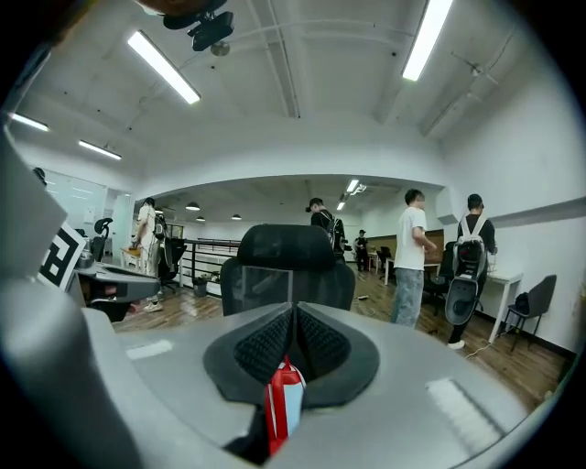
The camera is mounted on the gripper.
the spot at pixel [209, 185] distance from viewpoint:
2.5 m.
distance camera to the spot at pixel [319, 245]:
0.5 m.
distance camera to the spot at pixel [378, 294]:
2.5 m.
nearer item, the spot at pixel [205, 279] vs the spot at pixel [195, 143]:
The spot at pixel [205, 279].
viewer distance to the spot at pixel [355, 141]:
2.0 m.
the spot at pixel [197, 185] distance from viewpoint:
2.5 m.
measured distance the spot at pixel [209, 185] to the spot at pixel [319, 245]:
2.9 m.
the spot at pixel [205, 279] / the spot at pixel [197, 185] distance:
1.9 m.
